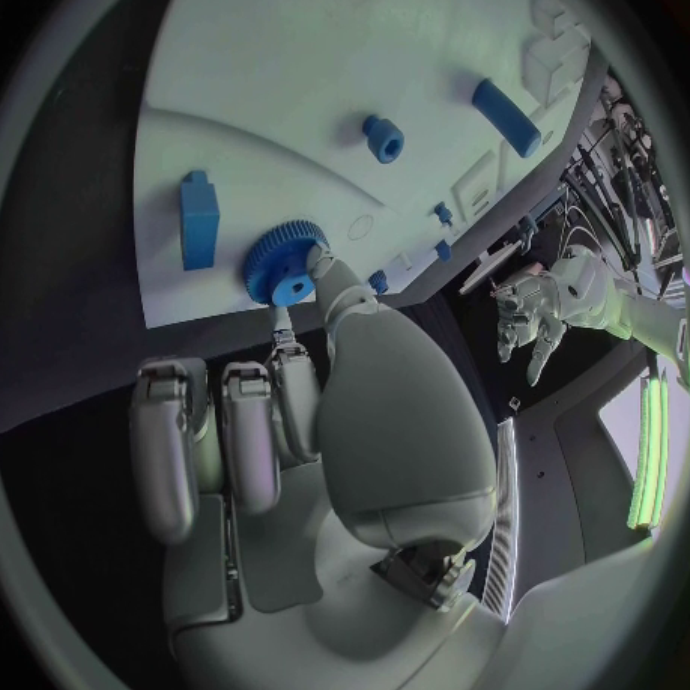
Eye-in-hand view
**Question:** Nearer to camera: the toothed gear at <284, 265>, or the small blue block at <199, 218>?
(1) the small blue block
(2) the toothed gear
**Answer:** (1)

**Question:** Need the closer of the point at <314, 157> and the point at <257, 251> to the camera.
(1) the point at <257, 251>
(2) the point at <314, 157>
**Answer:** (2)

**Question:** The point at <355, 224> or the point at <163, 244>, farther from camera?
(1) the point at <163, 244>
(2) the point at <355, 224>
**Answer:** (2)

